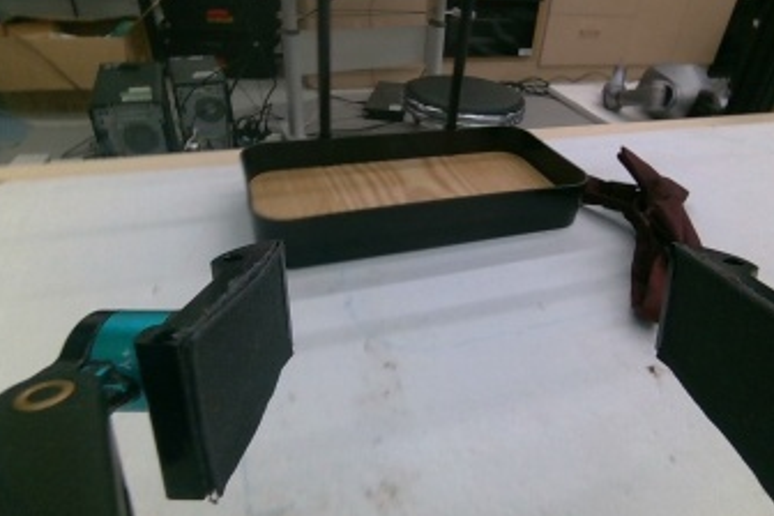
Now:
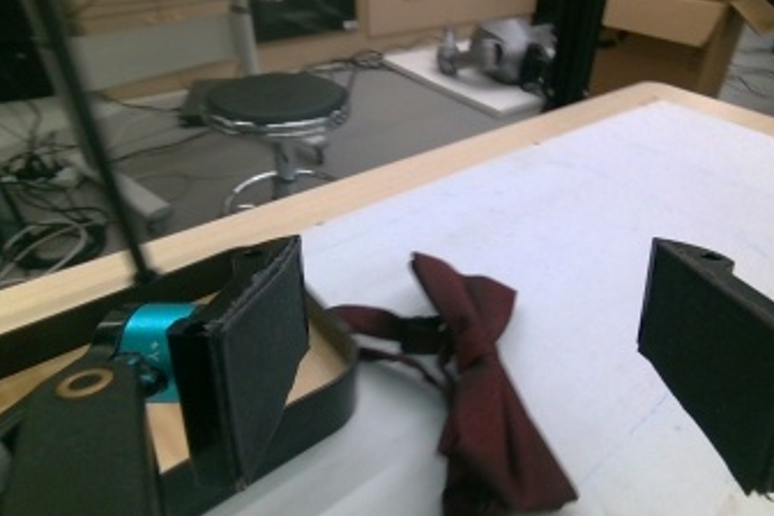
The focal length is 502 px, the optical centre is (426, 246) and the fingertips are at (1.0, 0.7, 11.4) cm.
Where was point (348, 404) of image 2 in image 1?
[568, 218]
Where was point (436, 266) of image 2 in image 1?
[637, 157]
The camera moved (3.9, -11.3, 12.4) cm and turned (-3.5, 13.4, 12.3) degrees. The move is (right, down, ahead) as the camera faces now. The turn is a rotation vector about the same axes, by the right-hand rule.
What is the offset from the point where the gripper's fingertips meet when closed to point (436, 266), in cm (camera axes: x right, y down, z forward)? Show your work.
In image 1: (637, 157)
Lens distortion: small
With the camera's turn undone = (637, 157) rotated by (3.5, -13.4, -12.3) degrees = (487, 103)
Shift in y = 103 − 266 = -163 px
Pixels from centre = 103 − 246 = -143 px
Depth = (focal length × move down − pixels from centre × move ahead) ÷ shift = (502 × (-11.3) − (-143) × 12.4) ÷ (-163) = (-5672.6 − (-1773.2)) ÷ (-163) = -3899.4 ÷ (-163) = 23.9 cm
Right of the camera = (x − centre x) × depth ÷ focal length = (436 − 426) × 23.9 ÷ 502 = 0.5 cm
Down from the camera = (y − centre y) × depth ÷ focal length = (266 − 246) × 23.9 ÷ 502 = 1.0 cm
From the fingertips = (right, down, depth) − fingertips = (0.5, 1.0, 23.9) − (1.0, 0.7, 11.4) = (-0.5, 0.3, 12.5) cm
Is that point where the fingertips would close? no
